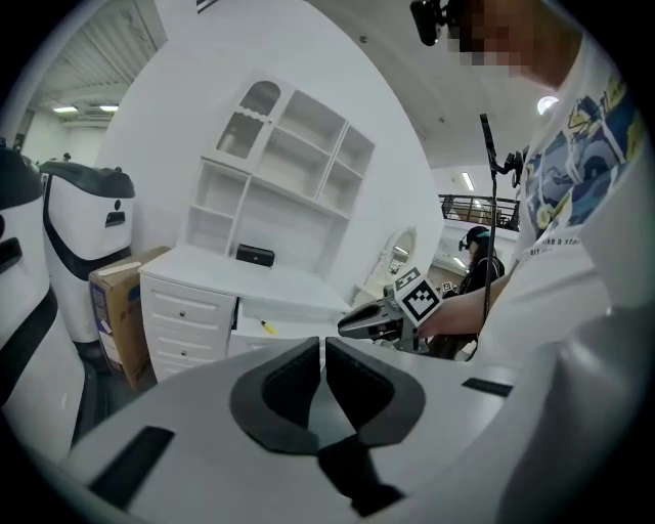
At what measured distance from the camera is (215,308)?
19.62 inches

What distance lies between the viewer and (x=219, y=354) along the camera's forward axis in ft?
1.80

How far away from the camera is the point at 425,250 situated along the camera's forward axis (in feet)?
6.75

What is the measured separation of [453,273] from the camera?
14.818 feet

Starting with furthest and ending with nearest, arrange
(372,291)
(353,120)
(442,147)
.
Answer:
(442,147) > (372,291) > (353,120)

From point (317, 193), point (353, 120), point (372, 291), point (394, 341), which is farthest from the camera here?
point (372, 291)

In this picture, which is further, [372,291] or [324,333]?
[372,291]

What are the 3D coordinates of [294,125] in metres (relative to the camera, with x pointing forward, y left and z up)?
(0.884, 0.235, 0.983)

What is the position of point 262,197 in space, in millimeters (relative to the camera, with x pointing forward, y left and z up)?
(951, 434, 438)

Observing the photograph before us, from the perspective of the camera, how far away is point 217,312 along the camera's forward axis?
1.658ft

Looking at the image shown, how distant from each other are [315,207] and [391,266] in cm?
117.1

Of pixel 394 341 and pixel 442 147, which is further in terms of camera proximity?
pixel 442 147

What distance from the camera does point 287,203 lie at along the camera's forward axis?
103.6 centimetres

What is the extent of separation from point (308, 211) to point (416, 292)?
3.400 ft

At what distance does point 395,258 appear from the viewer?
1760 millimetres

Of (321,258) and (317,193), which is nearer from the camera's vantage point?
(317,193)

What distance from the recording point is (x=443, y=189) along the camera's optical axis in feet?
13.43

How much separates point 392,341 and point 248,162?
947 millimetres

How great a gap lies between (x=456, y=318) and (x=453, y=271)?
19.723 ft

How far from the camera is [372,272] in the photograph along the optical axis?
1.62m

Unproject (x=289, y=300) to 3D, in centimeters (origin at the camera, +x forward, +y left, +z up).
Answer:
(65.3, 16.6, -16.8)

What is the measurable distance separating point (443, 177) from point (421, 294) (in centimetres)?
601.1

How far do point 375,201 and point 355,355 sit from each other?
150.4cm
